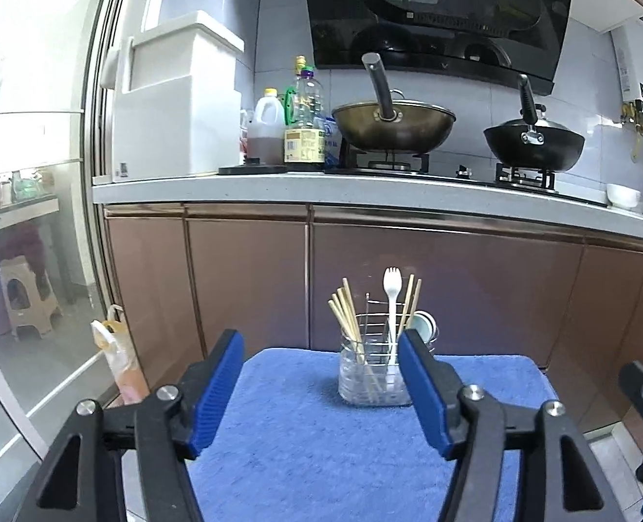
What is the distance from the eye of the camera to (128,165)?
54.4cm

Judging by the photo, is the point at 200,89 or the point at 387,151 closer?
the point at 200,89

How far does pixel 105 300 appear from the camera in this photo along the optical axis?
82.6 centimetres

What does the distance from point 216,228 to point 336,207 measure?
235 millimetres

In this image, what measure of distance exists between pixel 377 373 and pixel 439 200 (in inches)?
11.53

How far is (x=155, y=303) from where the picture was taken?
0.644 m

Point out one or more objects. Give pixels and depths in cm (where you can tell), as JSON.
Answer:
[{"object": "cabinet doors", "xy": [252, 287], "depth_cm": 57.9}, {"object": "plastic bag", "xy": [119, 360], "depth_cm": 71.9}, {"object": "blue towel", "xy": [325, 457], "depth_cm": 34.9}, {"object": "clear utensil holder", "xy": [374, 372]}, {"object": "white plastic fork", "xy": [391, 297], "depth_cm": 46.1}]

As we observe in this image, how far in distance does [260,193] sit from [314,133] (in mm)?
277

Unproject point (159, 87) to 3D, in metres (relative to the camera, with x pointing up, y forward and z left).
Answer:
(0.359, 0.477, 0.337)

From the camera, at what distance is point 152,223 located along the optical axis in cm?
57.5

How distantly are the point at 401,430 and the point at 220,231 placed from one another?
47.4cm

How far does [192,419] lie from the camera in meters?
0.066

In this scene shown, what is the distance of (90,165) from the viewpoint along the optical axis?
693 mm

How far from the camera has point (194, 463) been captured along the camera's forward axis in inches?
12.41

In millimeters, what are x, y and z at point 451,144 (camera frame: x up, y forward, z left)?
(412, 937, -464)

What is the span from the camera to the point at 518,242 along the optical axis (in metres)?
0.462

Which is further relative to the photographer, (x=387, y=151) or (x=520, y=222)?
(x=387, y=151)

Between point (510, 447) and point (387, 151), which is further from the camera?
point (387, 151)
